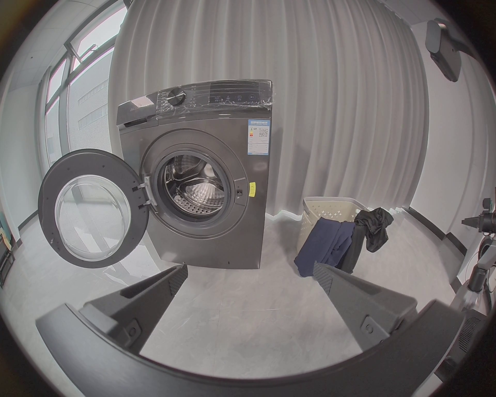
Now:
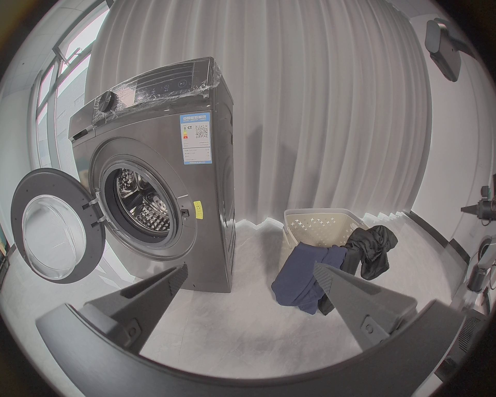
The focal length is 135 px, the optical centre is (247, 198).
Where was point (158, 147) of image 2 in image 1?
[227, 140]
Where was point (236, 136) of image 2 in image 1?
hidden
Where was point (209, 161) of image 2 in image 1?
[266, 153]
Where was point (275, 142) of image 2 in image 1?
[291, 143]
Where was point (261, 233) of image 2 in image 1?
[278, 222]
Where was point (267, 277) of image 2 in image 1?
[287, 257]
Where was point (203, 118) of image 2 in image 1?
[265, 123]
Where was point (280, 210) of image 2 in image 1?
[294, 203]
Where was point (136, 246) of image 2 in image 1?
[180, 226]
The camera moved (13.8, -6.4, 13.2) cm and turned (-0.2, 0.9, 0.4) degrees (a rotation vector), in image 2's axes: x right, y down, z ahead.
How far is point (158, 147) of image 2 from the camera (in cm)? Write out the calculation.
In image 1: (227, 140)
Lens distortion: too large to triangulate
Depth ≈ 26.9 cm
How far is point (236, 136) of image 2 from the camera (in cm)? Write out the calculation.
In image 1: hidden, so can't triangulate
Depth ≈ 78.2 cm
